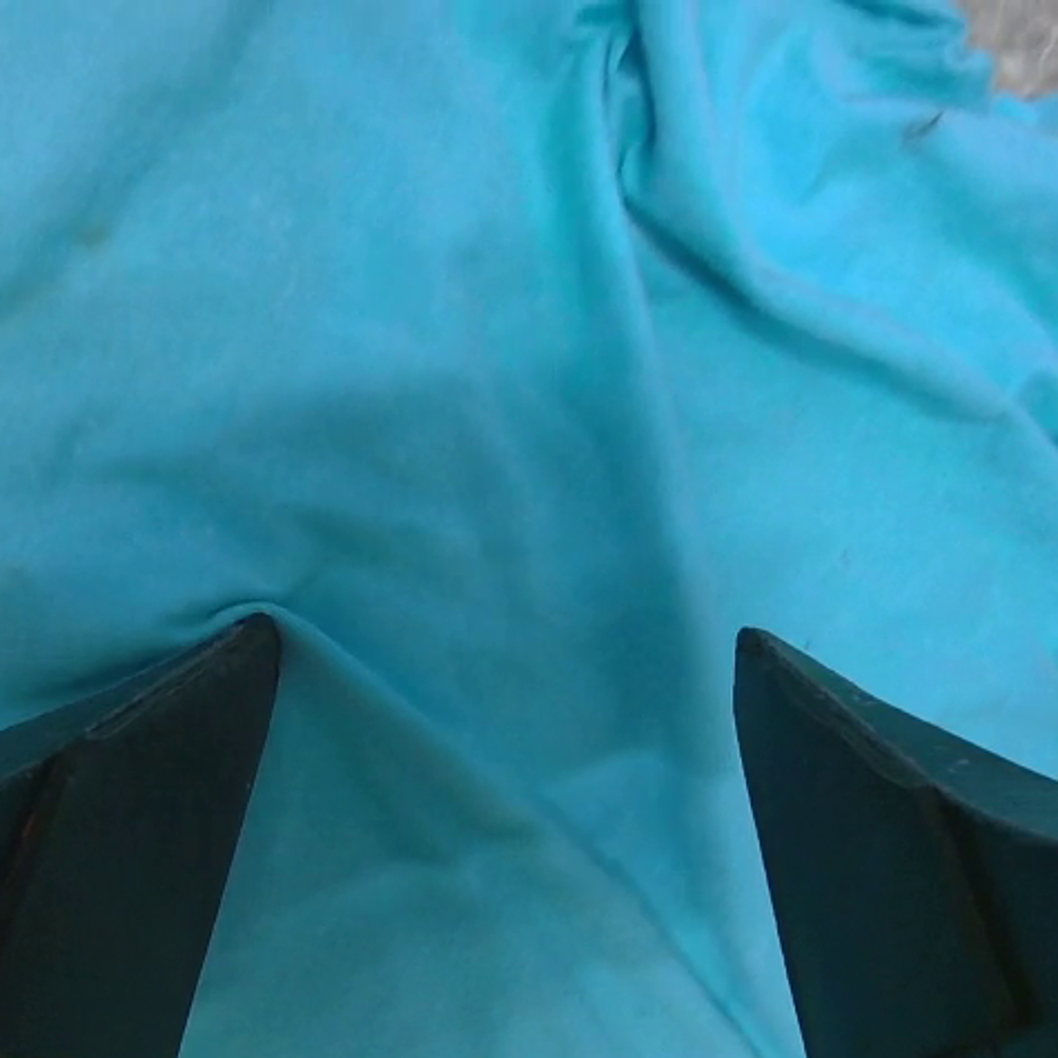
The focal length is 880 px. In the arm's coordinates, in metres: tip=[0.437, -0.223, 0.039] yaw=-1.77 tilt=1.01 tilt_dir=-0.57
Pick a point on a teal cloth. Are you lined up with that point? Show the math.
Teal cloth: pixel (524, 346)
Spot straight below the gripper: (453, 635)
Error right in the picture ≈ 0.014 m
Error up in the picture ≈ 0.056 m
Picture right, in the arm's axes = (cos(yaw), sin(yaw)) = (cos(-1.77), sin(-1.77)) = (-0.198, -0.980)
Picture up, in the arm's axes = (-sin(yaw), cos(yaw)) = (0.980, -0.198)
Move = error right * picture right + error up * picture up = 0.014 * (-0.198, -0.980) + 0.056 * (0.980, -0.198) = (0.052, -0.025) m
Goal = tip + move = (0.437, -0.223) + (0.052, -0.025) = (0.489, -0.248) m
Length of the move = sqrt(0.052^2 + (-0.025)^2) = 0.058 m
Lined up (within 0.02 m)? 0.058 >= 0.02, so no
